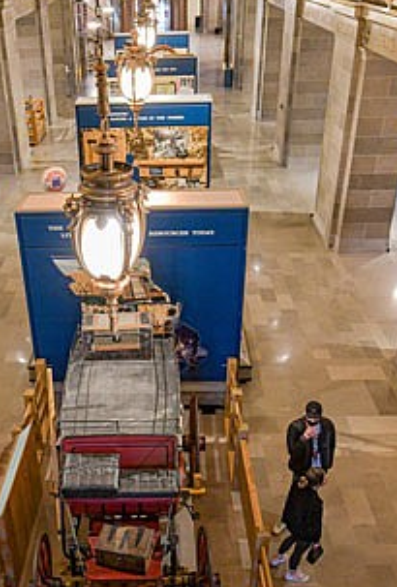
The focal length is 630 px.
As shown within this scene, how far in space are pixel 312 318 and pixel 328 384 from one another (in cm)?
171

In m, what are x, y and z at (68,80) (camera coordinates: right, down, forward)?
(-5.26, -8.61, 25.01)

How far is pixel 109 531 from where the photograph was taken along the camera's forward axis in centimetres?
517

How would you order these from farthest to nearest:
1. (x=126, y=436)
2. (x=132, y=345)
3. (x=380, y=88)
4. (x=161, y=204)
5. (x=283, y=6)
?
(x=283, y=6), (x=380, y=88), (x=161, y=204), (x=132, y=345), (x=126, y=436)

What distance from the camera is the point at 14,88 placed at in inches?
632

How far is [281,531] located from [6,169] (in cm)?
1321

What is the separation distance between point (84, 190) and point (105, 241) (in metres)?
0.34

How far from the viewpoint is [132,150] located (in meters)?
12.4

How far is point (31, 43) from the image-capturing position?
19.9 m

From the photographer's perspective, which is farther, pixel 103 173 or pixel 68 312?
pixel 68 312

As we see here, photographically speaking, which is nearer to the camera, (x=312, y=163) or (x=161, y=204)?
(x=161, y=204)

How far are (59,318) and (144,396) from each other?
9.83 ft

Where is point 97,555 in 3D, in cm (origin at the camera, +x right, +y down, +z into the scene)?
(-81, 209, 502)

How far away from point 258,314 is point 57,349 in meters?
3.43

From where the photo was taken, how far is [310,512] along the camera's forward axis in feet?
18.4

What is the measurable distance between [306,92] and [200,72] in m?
14.0

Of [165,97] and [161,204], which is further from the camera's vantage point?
[165,97]

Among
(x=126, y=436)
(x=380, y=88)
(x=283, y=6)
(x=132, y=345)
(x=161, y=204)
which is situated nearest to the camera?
(x=126, y=436)

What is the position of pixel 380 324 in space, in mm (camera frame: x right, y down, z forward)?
(2765, 471, 10125)

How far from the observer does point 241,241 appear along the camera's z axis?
7734mm

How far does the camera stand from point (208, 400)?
27.1ft

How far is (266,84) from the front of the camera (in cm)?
2098

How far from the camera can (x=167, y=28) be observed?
47495mm
